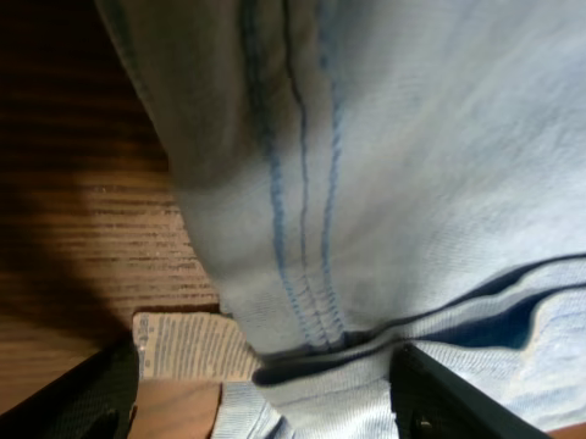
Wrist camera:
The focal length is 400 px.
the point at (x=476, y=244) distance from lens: 8.5 cm.
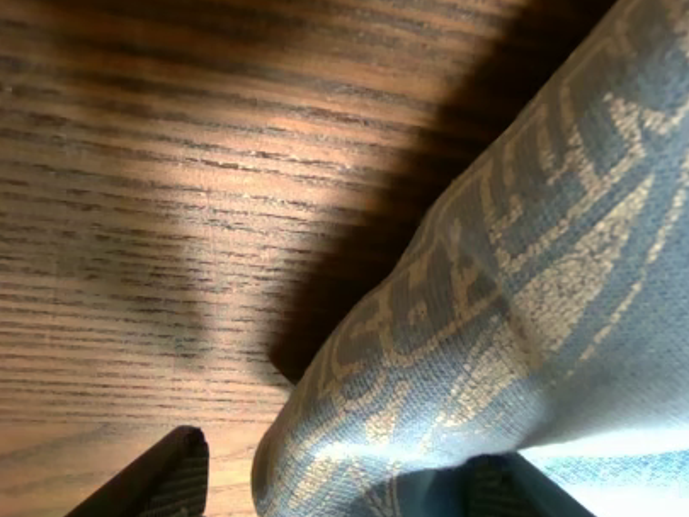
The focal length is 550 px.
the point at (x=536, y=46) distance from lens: 6.9 cm.
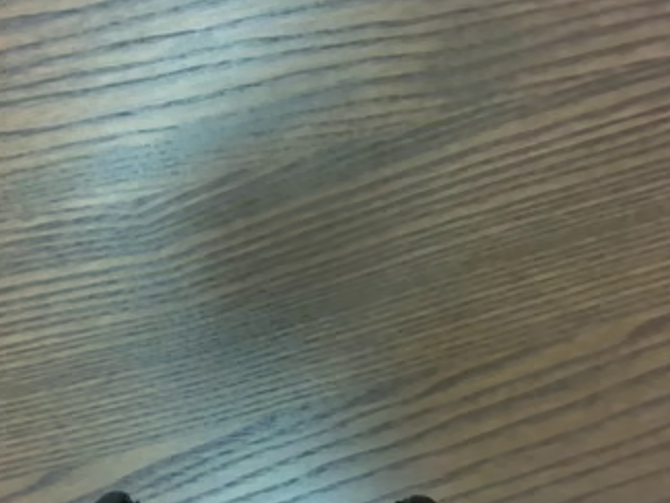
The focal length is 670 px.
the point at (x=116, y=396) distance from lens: 24.1 cm.
